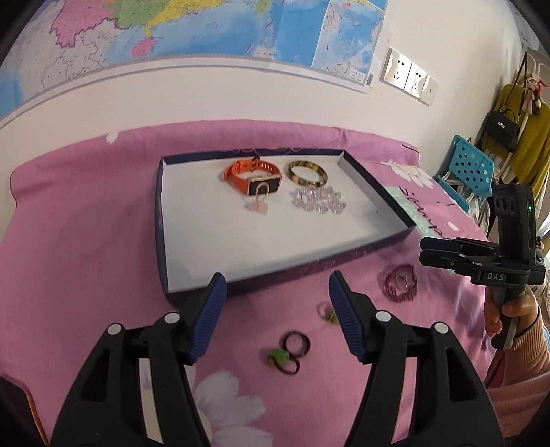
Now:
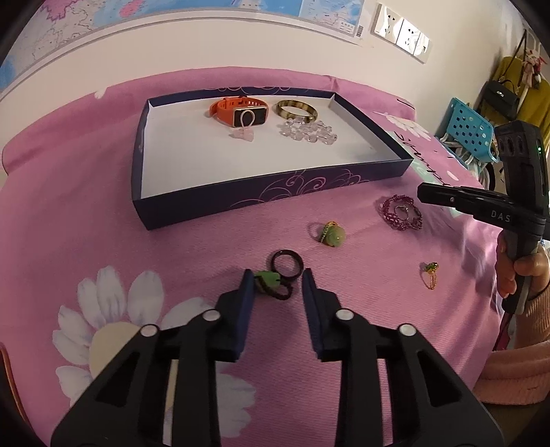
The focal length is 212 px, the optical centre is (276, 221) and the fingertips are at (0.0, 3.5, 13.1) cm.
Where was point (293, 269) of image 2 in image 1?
[301, 347]
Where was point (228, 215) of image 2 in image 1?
[249, 296]
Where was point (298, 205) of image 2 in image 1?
[310, 285]
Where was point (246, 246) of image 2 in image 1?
[264, 327]
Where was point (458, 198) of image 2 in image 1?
[458, 262]
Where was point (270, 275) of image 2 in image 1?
[281, 354]
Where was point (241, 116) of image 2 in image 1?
[257, 189]
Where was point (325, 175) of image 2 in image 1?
[334, 258]
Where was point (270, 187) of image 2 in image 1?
[286, 275]
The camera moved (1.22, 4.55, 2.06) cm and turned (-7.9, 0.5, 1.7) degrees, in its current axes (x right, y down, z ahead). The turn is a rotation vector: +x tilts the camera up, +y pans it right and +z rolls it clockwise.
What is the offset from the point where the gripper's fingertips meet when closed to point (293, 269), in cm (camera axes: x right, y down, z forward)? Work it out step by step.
Match in image 1: (301, 347)
Lens distortion: too large to triangulate
Depth ≈ 13.8 cm
Right of the camera = (x - centre x) * depth / focal length = (293 - 276) * 13.8 / 212 = 1.1 cm
Down from the camera = (y - centre y) * depth / focal length = (269 - 221) * 13.8 / 212 = 3.1 cm
Offset = (right, down, depth) - fingertips = (1.1, 3.1, 13.8) - (0.0, 3.5, 13.1) = (1.1, -0.4, 0.7) cm
Between the fingers? maybe
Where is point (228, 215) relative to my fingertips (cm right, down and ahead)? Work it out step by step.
Match in image 1: (249, 296)
Lens distortion: too large to triangulate
Depth ≈ 15.4 cm
Right of the camera = (x - centre x) * depth / focal length = (228 - 276) * 15.4 / 212 = -3.5 cm
Down from the camera = (y - centre y) * depth / focal length = (215 - 221) * 15.4 / 212 = -0.4 cm
Offset = (right, down, depth) - fingertips = (-3.5, -0.4, 15.4) - (0.0, 3.5, 13.1) = (-3.5, -3.9, 2.3) cm
Between the fingers? no
